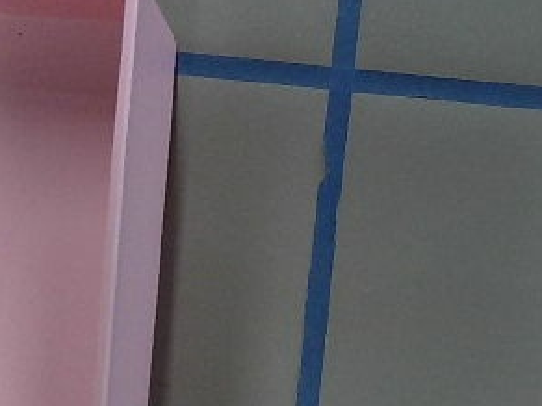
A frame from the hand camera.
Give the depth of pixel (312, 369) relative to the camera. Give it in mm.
374 millimetres.
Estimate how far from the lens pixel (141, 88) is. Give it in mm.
299 millimetres.
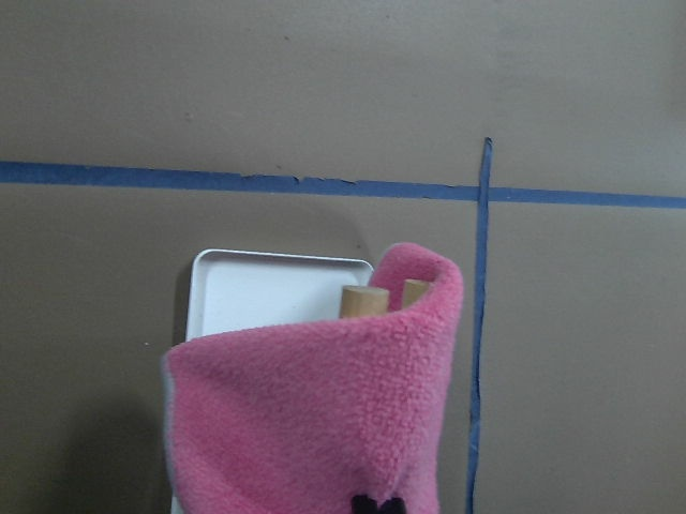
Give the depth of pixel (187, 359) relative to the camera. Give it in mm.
201 millimetres.
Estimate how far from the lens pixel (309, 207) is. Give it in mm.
292 millimetres.
